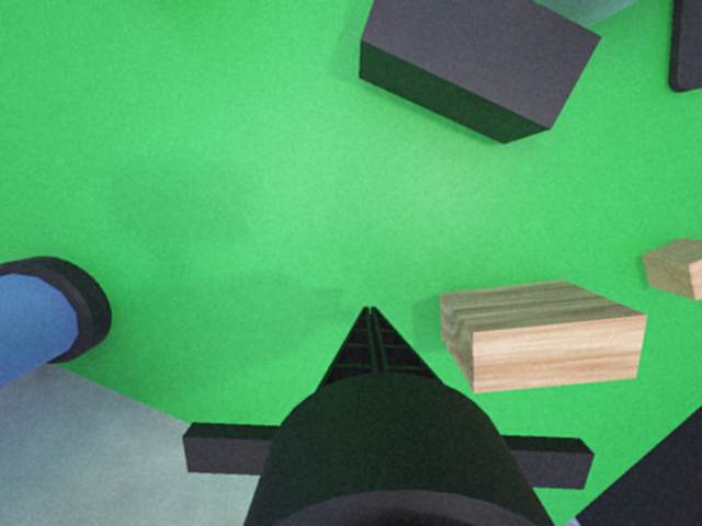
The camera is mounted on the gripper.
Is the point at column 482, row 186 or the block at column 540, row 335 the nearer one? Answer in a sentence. It's the block at column 540, row 335.
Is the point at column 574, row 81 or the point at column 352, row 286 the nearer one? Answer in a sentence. It's the point at column 574, row 81.
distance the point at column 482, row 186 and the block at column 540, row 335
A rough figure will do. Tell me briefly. Looks like 0.11 metres.
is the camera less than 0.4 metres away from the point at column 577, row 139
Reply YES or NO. YES.
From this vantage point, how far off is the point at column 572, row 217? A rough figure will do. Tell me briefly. Roughly 0.20 metres from the viewpoint.
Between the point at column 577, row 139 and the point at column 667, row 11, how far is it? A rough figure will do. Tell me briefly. Looks like 0.09 metres.
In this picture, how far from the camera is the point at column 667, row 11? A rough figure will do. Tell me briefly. Around 0.17 metres.
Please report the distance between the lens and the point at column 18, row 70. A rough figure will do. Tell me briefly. 0.18 metres from the camera.
